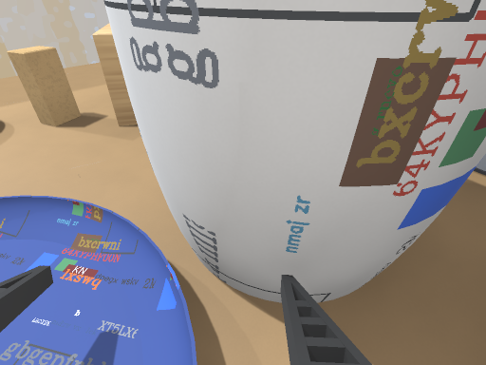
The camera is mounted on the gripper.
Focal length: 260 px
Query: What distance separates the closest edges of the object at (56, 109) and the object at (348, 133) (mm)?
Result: 175
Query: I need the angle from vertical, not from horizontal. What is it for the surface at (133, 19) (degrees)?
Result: 0
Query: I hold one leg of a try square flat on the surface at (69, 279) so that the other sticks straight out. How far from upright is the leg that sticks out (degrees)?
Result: 0
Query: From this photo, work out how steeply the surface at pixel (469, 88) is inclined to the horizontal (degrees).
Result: 89
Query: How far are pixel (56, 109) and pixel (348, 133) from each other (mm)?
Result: 299
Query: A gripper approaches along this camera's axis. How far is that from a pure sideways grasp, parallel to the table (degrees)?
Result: 36
